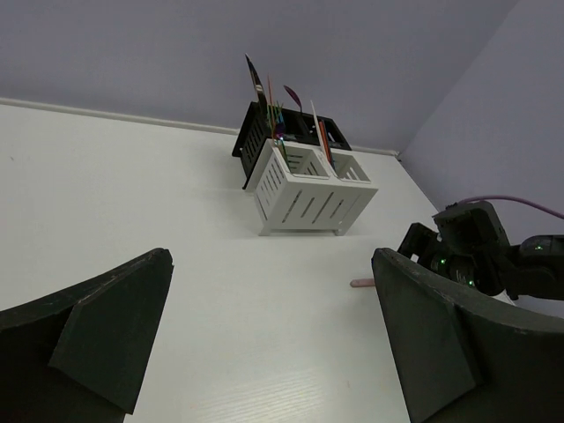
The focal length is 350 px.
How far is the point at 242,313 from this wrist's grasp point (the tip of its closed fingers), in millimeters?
360

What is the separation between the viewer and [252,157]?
0.66 meters

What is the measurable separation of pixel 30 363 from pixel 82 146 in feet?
1.99

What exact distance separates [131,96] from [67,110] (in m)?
0.12

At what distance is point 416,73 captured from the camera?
2.872ft

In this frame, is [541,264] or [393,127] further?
[393,127]

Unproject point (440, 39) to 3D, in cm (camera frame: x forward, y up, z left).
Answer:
(82.0, 42.6, -37.4)

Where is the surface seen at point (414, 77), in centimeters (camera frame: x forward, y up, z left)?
(88.6, 35.8, -33.6)

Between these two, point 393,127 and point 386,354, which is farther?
point 393,127

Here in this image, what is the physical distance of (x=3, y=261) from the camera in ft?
1.33

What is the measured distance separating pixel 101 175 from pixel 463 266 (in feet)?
1.83

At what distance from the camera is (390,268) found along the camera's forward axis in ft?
0.41

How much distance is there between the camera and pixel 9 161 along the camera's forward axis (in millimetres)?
501

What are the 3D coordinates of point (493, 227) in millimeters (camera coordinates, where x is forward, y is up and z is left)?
(427, -14, -261)

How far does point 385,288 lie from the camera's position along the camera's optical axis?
130 millimetres

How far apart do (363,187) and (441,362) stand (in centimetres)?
52.7

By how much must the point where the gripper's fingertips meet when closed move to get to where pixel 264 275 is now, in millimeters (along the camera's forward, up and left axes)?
(396, -77, 25)

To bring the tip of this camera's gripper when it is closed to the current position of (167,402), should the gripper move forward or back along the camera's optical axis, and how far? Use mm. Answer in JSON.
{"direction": "forward", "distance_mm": 225}

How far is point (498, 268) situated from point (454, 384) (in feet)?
1.37

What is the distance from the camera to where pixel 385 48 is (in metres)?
0.79

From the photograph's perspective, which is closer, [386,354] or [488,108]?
[386,354]

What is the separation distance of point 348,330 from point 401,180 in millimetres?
561

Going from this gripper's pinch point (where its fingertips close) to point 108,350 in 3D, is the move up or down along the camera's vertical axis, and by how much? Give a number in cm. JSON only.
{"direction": "down", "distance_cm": 2.2}

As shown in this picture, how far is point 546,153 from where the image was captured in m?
0.75

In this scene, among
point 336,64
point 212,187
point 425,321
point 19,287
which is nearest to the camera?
point 425,321

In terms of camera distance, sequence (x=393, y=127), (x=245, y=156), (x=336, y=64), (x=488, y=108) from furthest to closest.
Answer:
1. (x=393, y=127)
2. (x=488, y=108)
3. (x=336, y=64)
4. (x=245, y=156)

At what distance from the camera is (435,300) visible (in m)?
0.09
